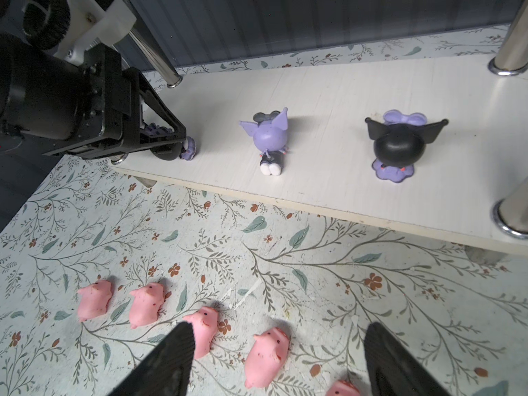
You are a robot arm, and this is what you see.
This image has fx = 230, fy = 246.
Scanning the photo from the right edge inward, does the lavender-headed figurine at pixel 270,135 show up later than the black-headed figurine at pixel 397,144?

yes

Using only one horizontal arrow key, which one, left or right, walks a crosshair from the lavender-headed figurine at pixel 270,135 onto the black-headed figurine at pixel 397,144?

right

